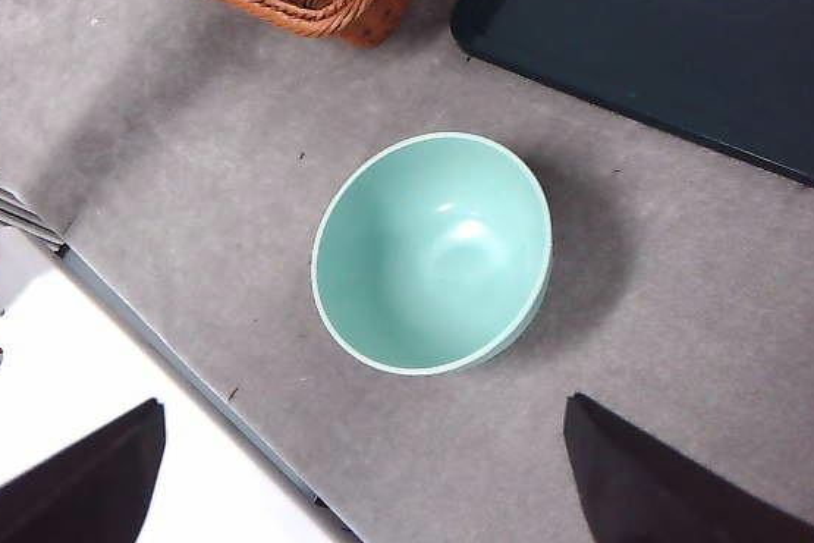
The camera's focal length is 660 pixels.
(1) What's the distance from the claw tips to the dark tray near (x=676, y=12) in centimetres? Tell me briefly.
Solution: About 31.5 centimetres from the dark tray near (x=676, y=12).
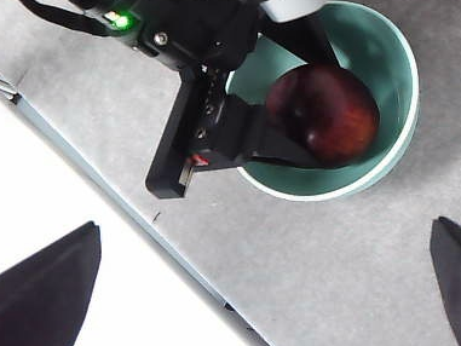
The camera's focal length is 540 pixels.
(2) What's the distance from the claw tips to the bowl near (x=399, y=65) in centimetres? Tell me briefly.
Solution: About 20.2 centimetres from the bowl near (x=399, y=65).
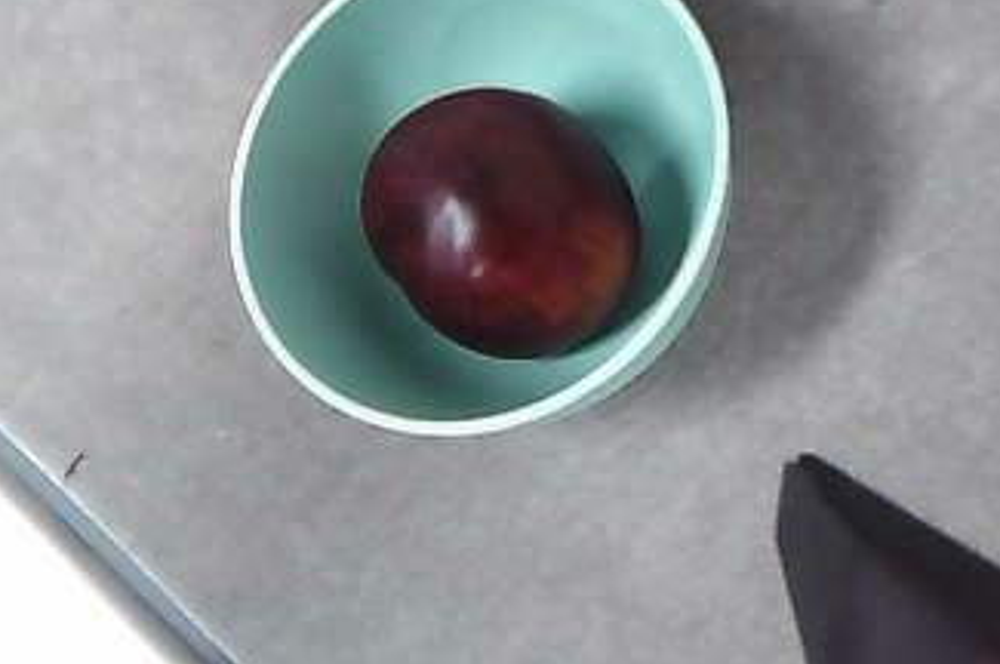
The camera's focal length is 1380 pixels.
(3) What's the distance from the claw tips to the plum near (x=500, y=219) in centimetres? Tell me briefly.
Solution: About 18.0 centimetres from the plum near (x=500, y=219).
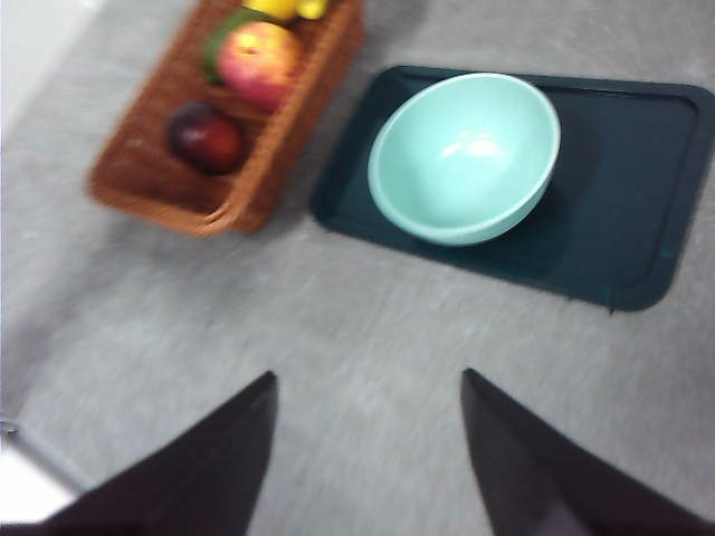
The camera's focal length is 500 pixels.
(4) What's the distance from the claw tips to the brown wicker basket near (x=158, y=190) in centimetres? Tell me briefly.
Solution: About 44.2 centimetres from the brown wicker basket near (x=158, y=190).
